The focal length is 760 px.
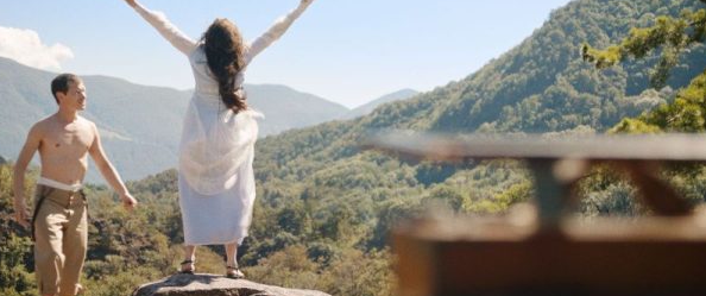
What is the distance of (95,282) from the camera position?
63709 millimetres

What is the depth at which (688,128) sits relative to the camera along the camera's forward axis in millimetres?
11206

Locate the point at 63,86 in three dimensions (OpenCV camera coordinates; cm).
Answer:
(-246, -53, 636)

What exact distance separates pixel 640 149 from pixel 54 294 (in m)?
5.80

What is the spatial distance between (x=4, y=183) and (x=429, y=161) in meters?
73.9

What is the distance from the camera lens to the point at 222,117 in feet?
22.8

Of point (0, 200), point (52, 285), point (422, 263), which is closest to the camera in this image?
point (422, 263)

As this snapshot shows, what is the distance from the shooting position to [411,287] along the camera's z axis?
1340 millimetres

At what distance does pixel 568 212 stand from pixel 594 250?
78 mm

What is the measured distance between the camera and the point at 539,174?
1383mm

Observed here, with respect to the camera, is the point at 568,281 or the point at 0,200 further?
the point at 0,200

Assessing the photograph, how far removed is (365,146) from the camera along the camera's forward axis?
146 centimetres

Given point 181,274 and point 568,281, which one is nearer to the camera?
point 568,281

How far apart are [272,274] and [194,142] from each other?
222 feet

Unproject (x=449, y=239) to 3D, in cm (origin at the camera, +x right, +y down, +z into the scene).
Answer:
(16, 15, 129)

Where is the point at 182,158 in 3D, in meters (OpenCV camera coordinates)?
(-1.60, 0.10, 7.06)

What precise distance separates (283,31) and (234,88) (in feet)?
2.46

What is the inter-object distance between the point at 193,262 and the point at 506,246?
6216 millimetres

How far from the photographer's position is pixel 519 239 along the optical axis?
1.31 meters

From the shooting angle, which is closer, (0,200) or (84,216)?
(84,216)

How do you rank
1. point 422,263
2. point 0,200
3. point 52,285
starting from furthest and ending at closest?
point 0,200, point 52,285, point 422,263

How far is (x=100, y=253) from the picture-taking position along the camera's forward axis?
231ft

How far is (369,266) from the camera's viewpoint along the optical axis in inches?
2781
